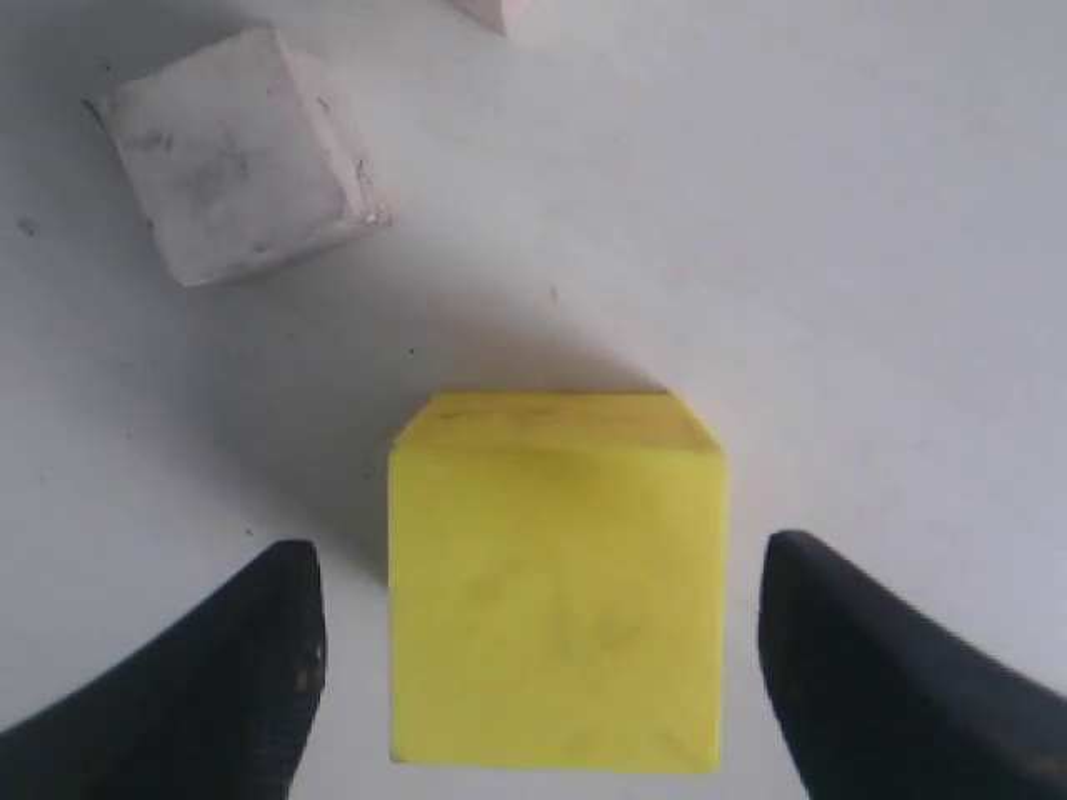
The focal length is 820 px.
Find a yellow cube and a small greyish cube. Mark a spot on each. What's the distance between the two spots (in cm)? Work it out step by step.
Yellow cube: pixel (559, 582), depth ≈ 14.4 cm
Small greyish cube: pixel (242, 152), depth ≈ 16.1 cm
Difference across the image ≈ 10.0 cm
Depth difference = 16.1 − 14.4 = 1.7 cm
Distance = √(difference across the image² + depth difference²) = √(10.0² + 1.7²) = 10.1 cm
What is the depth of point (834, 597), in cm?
9.6
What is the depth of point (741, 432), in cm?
20.3
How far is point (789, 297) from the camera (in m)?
0.199
